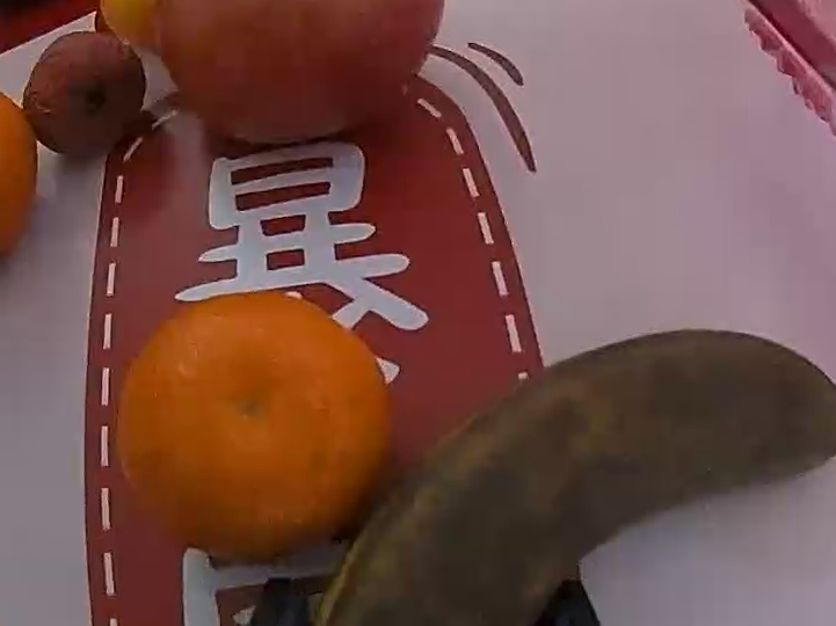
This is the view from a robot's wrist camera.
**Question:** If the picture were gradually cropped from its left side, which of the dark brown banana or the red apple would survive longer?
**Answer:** the dark brown banana

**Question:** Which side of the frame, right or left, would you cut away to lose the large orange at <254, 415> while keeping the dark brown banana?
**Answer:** left

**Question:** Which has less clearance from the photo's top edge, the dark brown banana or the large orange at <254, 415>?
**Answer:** the large orange

